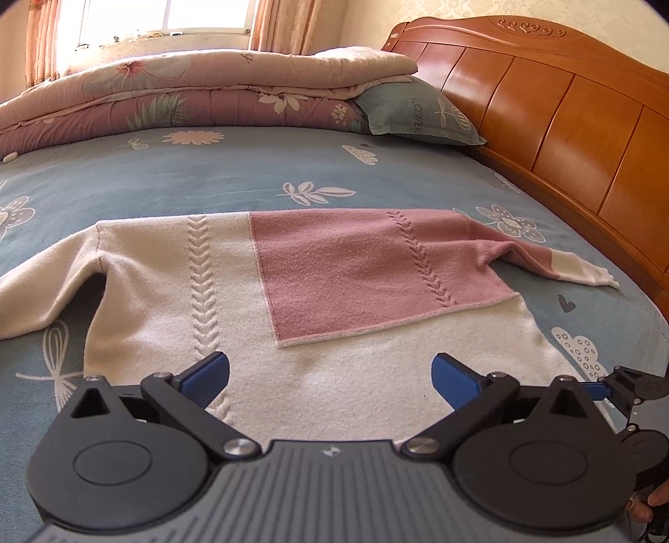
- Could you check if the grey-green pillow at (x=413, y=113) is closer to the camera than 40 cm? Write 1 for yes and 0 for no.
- 0
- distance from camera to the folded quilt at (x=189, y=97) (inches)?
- about 26.1 in
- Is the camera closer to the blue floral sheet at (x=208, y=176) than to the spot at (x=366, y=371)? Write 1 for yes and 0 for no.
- 0
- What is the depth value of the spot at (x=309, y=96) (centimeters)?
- about 81.4 cm
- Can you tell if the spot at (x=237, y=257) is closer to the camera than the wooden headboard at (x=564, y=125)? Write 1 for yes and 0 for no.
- 1
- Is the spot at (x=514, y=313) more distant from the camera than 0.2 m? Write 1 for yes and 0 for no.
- 1
